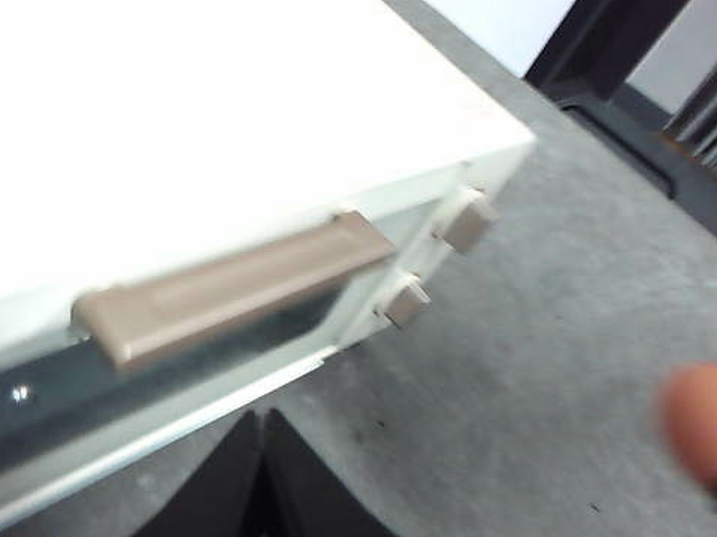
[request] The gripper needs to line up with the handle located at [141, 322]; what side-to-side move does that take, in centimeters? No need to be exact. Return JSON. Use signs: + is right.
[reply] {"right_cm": -4}
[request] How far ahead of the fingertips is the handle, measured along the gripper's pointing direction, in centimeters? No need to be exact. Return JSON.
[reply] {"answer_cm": 9}
